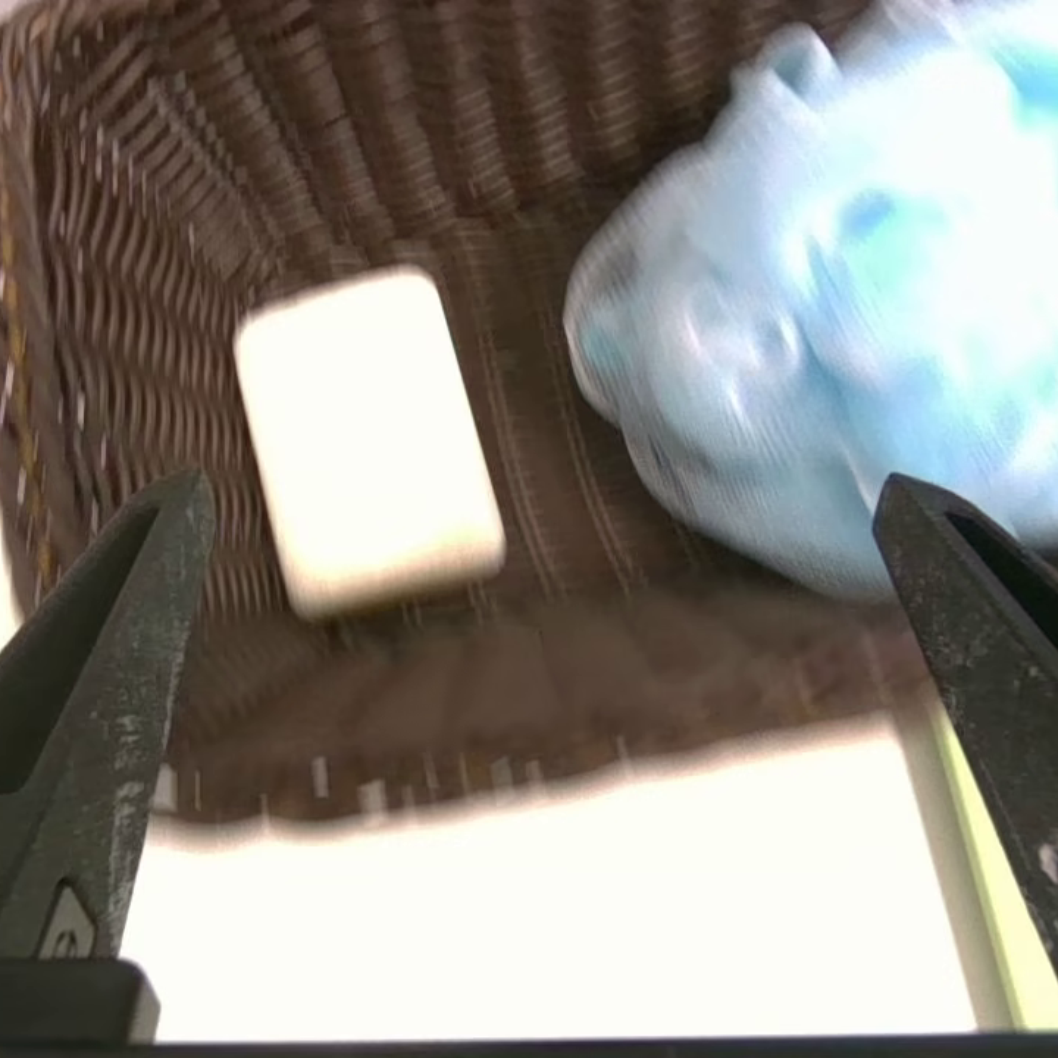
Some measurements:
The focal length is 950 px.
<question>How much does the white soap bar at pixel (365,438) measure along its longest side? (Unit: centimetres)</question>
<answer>10 centimetres</answer>
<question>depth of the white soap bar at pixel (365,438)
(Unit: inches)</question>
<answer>11 inches</answer>
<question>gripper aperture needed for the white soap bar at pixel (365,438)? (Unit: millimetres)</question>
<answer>64 millimetres</answer>
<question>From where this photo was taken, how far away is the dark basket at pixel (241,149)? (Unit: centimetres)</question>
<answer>27 centimetres</answer>
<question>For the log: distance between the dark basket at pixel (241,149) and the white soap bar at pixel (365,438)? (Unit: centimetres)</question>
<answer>9 centimetres</answer>
